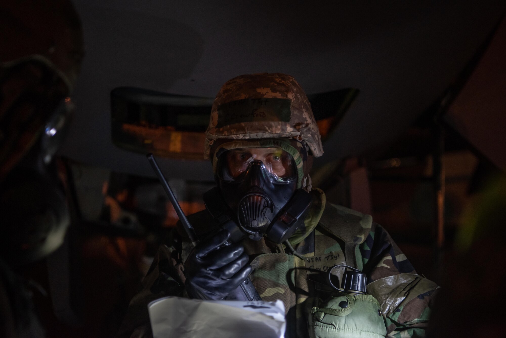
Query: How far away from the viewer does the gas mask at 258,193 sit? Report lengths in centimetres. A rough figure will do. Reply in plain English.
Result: Somewhere near 106 centimetres.
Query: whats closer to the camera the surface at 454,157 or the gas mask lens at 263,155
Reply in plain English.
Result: The gas mask lens at 263,155 is in front.
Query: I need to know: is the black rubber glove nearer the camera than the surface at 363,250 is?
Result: Yes
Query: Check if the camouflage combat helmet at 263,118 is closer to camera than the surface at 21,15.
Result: No
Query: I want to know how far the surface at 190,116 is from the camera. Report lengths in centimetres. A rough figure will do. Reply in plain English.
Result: Around 138 centimetres.
